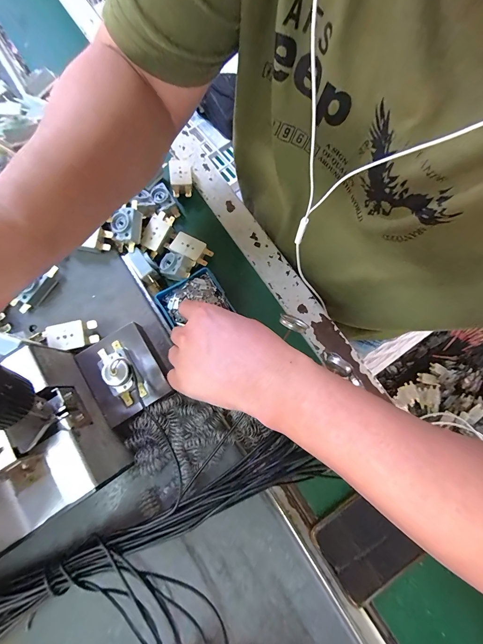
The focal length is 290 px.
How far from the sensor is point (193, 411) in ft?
0.933

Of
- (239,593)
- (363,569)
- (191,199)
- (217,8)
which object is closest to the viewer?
(217,8)

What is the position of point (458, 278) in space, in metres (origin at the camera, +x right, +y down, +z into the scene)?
(0.163, -0.033, 0.217)

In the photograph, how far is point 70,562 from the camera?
0.781ft

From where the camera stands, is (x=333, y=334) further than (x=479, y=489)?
Yes

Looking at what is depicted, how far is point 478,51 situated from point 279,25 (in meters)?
0.125

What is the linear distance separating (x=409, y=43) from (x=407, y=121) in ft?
0.122

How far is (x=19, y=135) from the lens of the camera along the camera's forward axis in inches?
12.54

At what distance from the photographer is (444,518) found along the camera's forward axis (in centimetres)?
14.5

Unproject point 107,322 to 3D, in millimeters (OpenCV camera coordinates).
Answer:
(-145, 0, 311)

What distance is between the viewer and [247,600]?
25.8 cm

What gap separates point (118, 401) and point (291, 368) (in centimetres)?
17.4

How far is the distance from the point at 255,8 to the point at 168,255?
0.733 feet

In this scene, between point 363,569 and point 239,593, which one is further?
point 363,569

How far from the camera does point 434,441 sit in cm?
16.1

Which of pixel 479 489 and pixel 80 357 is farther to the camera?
pixel 80 357

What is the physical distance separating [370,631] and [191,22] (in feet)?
1.745

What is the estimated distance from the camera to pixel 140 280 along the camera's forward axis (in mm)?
330

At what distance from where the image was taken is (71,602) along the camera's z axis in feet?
0.855

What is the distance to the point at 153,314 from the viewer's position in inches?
12.47

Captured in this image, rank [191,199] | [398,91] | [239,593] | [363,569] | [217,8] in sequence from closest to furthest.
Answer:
[398,91] < [217,8] < [239,593] < [191,199] < [363,569]

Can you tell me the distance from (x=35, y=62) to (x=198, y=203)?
1.272 ft

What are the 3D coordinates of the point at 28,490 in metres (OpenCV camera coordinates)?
(-0.151, 0.120, 0.206)
